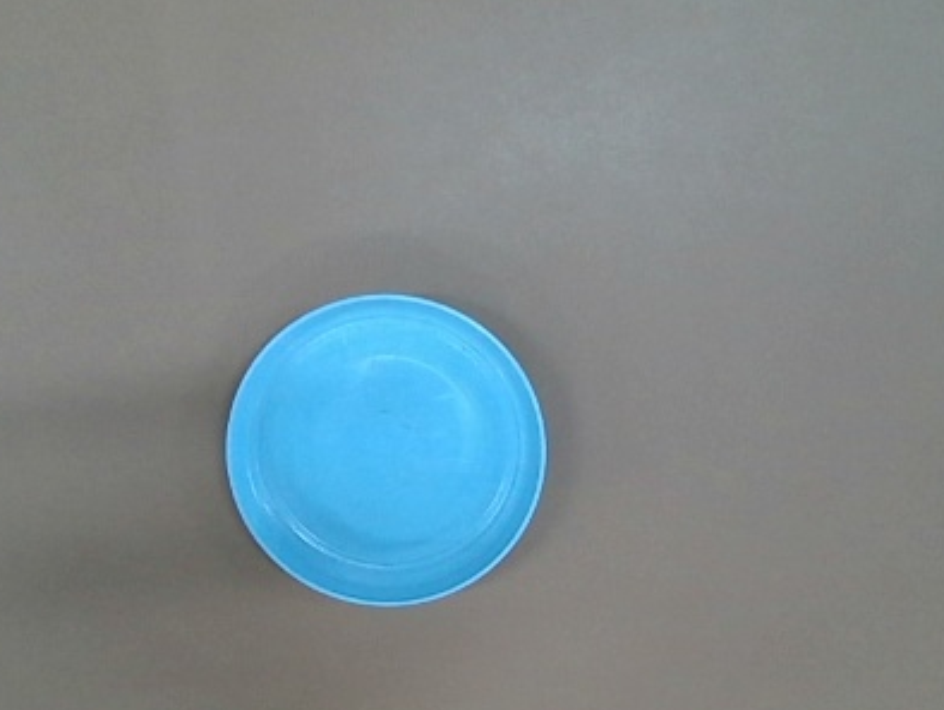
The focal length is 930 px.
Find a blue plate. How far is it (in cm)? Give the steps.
Location: (384, 428)
Edge pixels: (228, 450), (545, 450)
Span in the image = 545 - 228 = 317 px
Real span ~ 19.7 cm
Depth = focal length * real span / span in the image = 930 * 19.7 / 317 = 57.8 cm
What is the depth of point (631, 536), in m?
0.61
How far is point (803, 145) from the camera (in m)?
0.56
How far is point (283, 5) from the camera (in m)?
0.54
